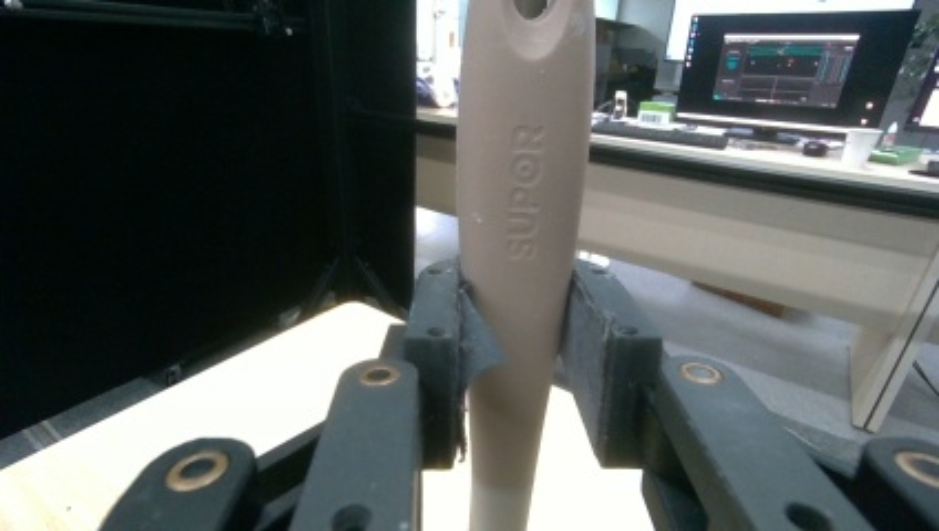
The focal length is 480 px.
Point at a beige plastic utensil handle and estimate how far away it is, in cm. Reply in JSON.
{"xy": [525, 78], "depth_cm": 8.0}
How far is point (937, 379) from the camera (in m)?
1.720
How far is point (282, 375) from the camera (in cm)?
56.8
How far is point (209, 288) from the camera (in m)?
1.412
